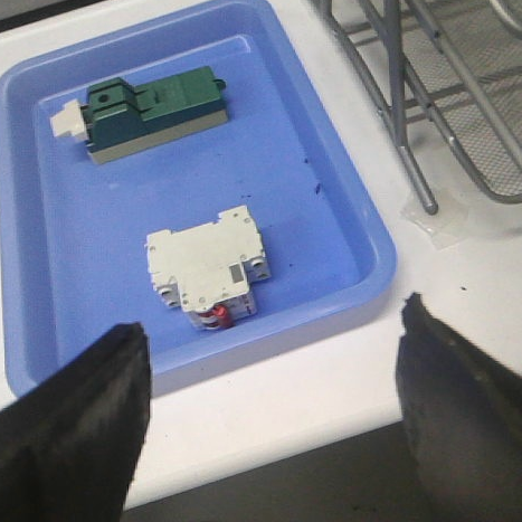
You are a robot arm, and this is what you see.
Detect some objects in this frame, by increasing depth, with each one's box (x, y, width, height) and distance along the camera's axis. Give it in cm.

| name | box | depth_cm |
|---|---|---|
| white circuit breaker | [146, 206, 125, 124] | 35.4 |
| green plastic device | [51, 66, 177, 97] | 43.2 |

